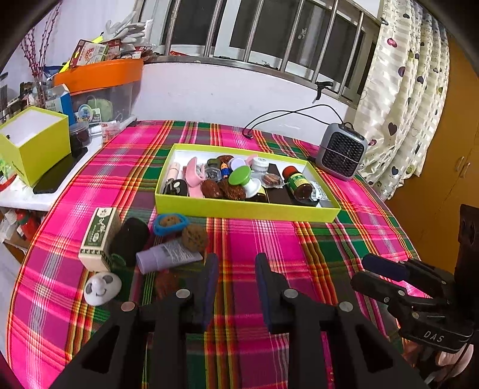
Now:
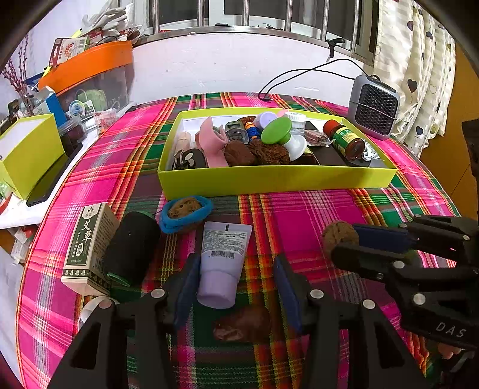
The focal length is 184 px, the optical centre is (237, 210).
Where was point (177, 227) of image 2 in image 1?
[165, 233]
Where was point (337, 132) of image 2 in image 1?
[291, 177]
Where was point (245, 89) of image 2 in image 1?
[234, 121]
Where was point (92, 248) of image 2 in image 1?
[106, 237]
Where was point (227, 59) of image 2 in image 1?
[222, 92]
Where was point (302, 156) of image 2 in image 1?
[256, 195]
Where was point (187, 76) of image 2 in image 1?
[185, 101]
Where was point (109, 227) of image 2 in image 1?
[116, 225]
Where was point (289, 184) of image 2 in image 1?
[244, 214]
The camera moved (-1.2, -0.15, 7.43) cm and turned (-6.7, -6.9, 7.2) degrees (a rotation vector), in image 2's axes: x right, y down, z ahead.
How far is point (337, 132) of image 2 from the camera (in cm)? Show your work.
Same point in image 1: (291, 177)
Lens distortion: too large to triangulate
Depth ~ 18.1 cm
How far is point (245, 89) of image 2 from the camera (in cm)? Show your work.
Same point in image 1: (234, 121)
Lens distortion: too large to triangulate
Depth ~ 51.7 cm
